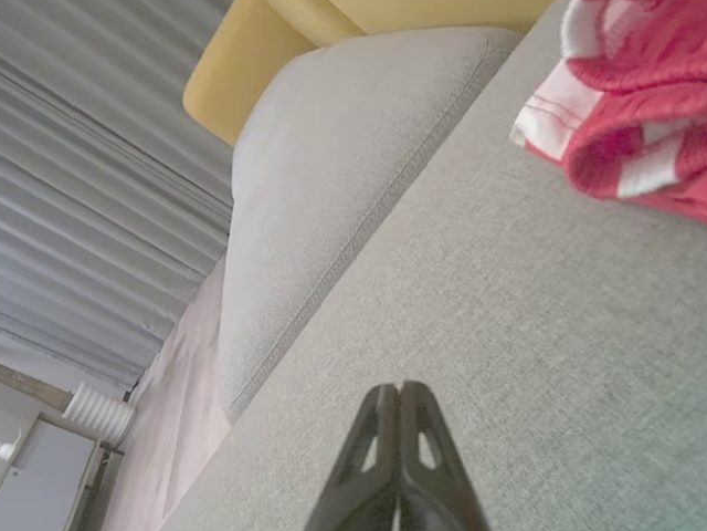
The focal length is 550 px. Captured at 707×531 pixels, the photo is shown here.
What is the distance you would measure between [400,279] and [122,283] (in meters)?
3.888

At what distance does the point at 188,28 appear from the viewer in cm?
340.6

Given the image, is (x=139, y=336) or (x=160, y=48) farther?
(x=139, y=336)

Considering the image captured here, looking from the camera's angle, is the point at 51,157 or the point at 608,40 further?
the point at 51,157

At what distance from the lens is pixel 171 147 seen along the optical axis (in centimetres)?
359.8

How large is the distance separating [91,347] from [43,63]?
1.814 metres

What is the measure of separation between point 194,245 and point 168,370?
0.946 metres

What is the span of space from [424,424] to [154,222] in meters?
3.882

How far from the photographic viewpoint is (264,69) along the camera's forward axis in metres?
2.732

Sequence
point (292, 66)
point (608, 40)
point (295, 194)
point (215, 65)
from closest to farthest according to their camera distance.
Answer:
point (608, 40)
point (295, 194)
point (292, 66)
point (215, 65)

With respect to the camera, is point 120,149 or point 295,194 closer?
point 295,194

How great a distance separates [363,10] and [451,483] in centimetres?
132.5

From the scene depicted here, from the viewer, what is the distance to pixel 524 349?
7.42 inches

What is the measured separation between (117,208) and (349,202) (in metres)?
3.429

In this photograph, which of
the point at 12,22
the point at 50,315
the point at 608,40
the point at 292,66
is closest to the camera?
the point at 608,40

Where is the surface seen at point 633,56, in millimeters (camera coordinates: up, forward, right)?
(61, 166, 83)

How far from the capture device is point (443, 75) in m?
0.588

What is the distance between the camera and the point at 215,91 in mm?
2769

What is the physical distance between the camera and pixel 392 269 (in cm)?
32.5

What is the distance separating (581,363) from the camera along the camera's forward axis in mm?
165

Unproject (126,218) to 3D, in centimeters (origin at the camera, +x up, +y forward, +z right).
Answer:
(28.7, 370.2, -145.6)

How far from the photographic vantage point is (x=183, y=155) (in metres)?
3.620

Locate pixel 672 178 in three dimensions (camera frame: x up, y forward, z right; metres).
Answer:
(0.024, 0.146, 0.086)
